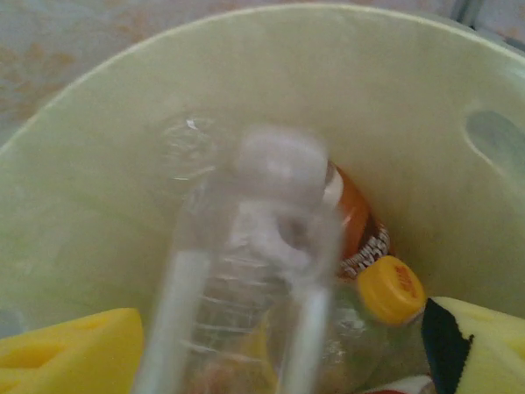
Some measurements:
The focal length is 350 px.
Sideways adjustment for the bottle near x=366, y=236?
[A] left: 5.9 cm
[B] right: 5.9 cm
B
How far should I advance the hand so its fingertips are level with the bottle near x=366, y=236?
[A] 13.1 cm
[B] 6.7 cm
A
To aim at the bin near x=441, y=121, must I shift up or down in what my camera sees?
[A] down
[B] up
B
side-to-side offset of the bin from fingertips
[A] left: 8.3 cm
[B] right: 8.3 cm
B
